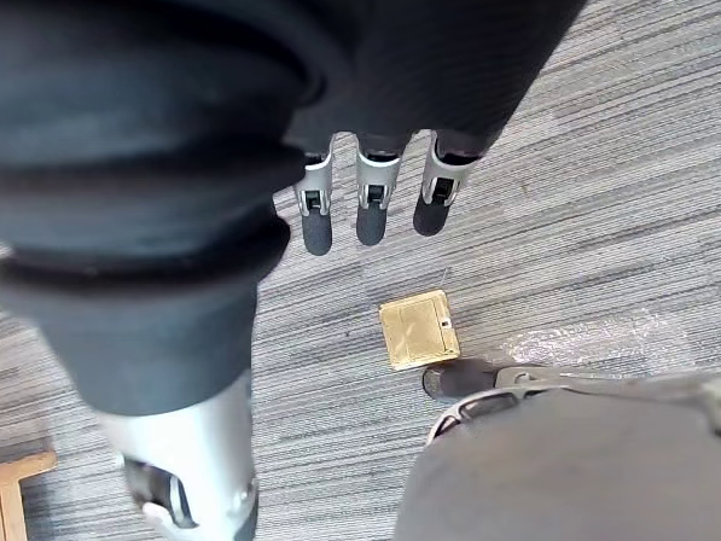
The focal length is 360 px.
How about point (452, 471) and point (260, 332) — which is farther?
point (260, 332)

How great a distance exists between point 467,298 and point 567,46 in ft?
1.45

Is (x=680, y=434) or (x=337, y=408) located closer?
(x=680, y=434)

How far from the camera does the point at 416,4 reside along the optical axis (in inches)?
1.81

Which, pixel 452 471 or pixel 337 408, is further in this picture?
pixel 337 408

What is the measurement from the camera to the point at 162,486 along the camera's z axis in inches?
2.40

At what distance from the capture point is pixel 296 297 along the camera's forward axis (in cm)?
66.3

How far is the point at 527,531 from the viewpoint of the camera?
0.11m

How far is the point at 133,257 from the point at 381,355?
1.928 feet

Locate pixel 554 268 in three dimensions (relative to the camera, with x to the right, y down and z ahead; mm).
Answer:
(297, -2, 563)

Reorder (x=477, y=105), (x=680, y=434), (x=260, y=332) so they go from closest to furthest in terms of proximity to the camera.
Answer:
1. (x=477, y=105)
2. (x=680, y=434)
3. (x=260, y=332)

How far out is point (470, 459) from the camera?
6.16 inches

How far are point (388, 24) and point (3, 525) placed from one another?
3.279 ft

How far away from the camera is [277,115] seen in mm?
47

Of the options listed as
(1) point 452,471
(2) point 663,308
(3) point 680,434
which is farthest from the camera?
(2) point 663,308

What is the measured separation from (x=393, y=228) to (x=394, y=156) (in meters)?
0.51

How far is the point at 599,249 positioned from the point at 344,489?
1.816 ft

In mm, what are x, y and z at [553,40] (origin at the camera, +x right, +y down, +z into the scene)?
(30, -36, 58)

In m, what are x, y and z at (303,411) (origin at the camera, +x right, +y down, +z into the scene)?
(-0.100, 0.247, 0.631)

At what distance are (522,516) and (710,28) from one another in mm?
791

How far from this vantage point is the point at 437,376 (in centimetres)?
56.2

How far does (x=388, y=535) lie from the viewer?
0.57m

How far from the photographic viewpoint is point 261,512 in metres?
0.63
